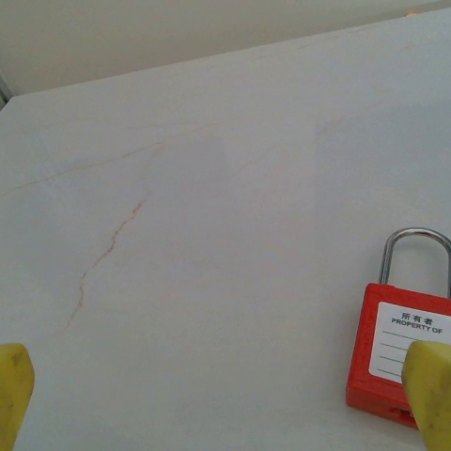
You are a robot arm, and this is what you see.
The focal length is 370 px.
Query: If the gripper ignored the item closer to the image's bottom edge, which of the silver shackle seen at (412, 230) or the white label seen at (402, 326) would it pick?
Result: the silver shackle
Query: Facing the same way as the lens, would the silver shackle seen at (412, 230) be off to your left or right?
Result: right
Query: From the camera's view, to sweep the silver shackle seen at (412, 230) away from the gripper, do you sweep to the left?
Result: no
Query: Taking image rows numbered from the top, is the row of the white label seen at (402, 326) minus the row of the silver shackle seen at (412, 230) negative or positive?
Result: positive
